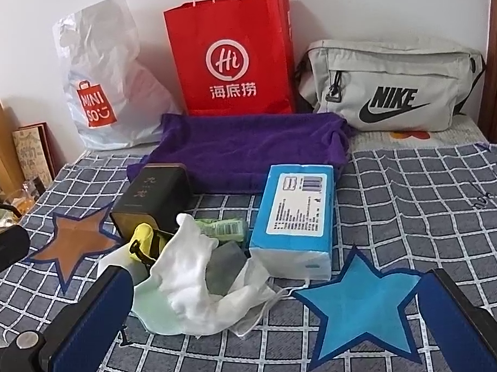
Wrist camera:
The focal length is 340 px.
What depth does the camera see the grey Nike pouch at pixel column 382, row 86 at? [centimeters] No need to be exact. Looks like 61 centimeters.
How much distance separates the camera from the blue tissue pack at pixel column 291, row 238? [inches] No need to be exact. Somewhere near 15 inches.
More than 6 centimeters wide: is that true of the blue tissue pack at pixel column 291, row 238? Yes.
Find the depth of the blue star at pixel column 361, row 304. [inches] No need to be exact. Roughly 13 inches from the viewpoint.
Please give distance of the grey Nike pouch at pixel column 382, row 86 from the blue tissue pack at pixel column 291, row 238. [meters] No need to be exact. Roughly 0.39 meters in a straight line.
